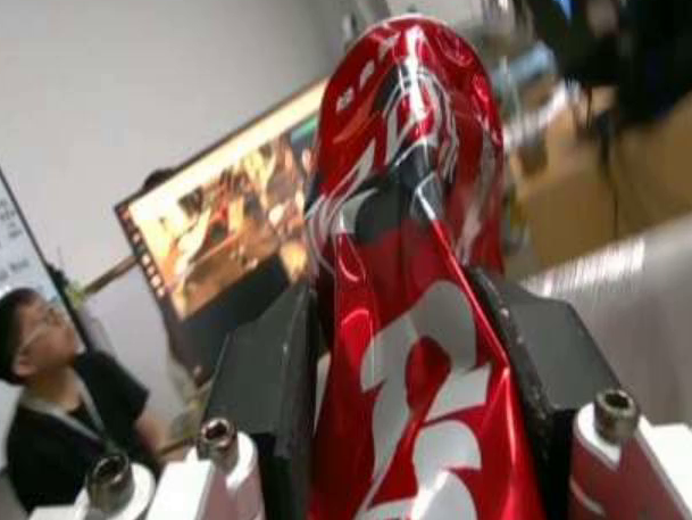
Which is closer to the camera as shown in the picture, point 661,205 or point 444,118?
point 444,118

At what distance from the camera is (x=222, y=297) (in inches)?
51.26

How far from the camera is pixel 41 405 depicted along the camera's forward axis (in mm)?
1686

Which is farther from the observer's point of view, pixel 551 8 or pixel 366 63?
pixel 551 8

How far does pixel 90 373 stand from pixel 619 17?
69.46 inches

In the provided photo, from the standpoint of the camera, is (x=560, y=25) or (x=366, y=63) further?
(x=560, y=25)

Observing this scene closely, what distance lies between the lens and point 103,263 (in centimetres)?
291.4

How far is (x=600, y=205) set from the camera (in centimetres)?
138.3

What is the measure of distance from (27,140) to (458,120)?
3.061 metres

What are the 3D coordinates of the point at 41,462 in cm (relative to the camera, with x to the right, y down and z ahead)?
(-90.3, 45.1, 162.8)

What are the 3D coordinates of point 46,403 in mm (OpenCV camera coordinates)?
(-924, 331, 1695)

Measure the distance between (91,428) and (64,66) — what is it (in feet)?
6.137

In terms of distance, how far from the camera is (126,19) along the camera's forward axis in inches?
137.84

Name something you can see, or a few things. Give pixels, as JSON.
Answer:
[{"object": "can", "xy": [422, 446]}]

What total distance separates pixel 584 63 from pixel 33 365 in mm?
1669

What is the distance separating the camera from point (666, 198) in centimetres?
132.7

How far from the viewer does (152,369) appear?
299.0 centimetres

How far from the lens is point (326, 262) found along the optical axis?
120 mm
